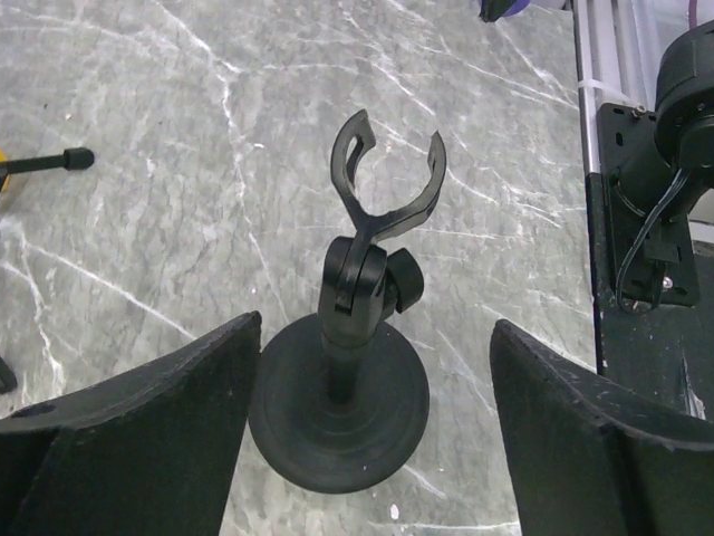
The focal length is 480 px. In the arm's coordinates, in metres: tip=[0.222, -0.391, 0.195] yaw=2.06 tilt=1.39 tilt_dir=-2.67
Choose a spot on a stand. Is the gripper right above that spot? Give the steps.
Stand: at (338, 418)
Spot straight below the gripper: (357, 429)
Offset right in the picture ≈ -0.011 m
Offset up in the picture ≈ 0.006 m
Picture right, in the arm's axes = (cos(yaw), sin(yaw)) = (cos(2.06), sin(2.06)) = (-0.470, 0.883)
Picture up, in the arm's axes = (-sin(yaw), cos(yaw)) = (-0.883, -0.470)
Move = offset right · picture right + offset up · picture up = -0.011 · (-0.470, 0.883) + 0.006 · (-0.883, -0.470) = (0.000, -0.013) m
Target = tip + move = (0.222, -0.391) + (0.000, -0.013) = (0.222, -0.404) m
Length of the move = √(0.000² + (-0.013)²) = 0.013 m
Lined up (within 0.02 m)? 0.013 < 0.02, so yes
